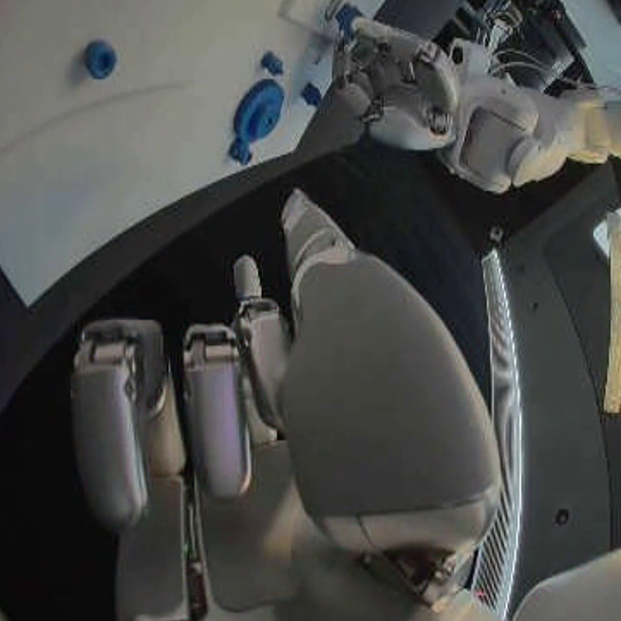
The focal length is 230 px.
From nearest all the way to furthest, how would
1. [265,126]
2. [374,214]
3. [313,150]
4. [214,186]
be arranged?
[265,126] → [214,186] → [313,150] → [374,214]

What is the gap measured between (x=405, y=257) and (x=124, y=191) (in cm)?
136.3

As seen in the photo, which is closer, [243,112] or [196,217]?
[243,112]

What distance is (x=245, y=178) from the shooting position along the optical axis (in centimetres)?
31.9

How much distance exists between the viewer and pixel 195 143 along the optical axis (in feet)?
0.56

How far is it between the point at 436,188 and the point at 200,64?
2.46 m

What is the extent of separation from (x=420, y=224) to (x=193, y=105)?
170.2 centimetres

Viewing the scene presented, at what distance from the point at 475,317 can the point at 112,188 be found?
6.691 ft

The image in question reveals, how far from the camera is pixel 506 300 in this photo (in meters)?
1.61

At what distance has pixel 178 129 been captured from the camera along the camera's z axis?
0.14m

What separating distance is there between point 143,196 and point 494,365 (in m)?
2.01

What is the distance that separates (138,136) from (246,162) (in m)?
0.13

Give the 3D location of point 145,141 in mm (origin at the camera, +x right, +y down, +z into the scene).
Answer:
(-117, -95, 122)

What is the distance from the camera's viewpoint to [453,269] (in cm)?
159.0

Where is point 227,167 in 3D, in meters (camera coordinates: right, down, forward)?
(-0.099, -0.136, 0.245)

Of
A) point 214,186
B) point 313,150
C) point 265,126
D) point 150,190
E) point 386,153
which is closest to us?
point 150,190

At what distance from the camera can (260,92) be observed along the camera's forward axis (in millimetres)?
175

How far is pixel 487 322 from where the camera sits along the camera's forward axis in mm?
1663

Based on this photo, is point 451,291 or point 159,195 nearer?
point 159,195

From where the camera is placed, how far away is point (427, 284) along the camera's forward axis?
1.32m

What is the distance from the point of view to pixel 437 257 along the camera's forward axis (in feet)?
4.95

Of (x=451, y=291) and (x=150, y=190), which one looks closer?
(x=150, y=190)

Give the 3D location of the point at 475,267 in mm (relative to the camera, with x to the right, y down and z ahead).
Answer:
(1600, -325, 1889)
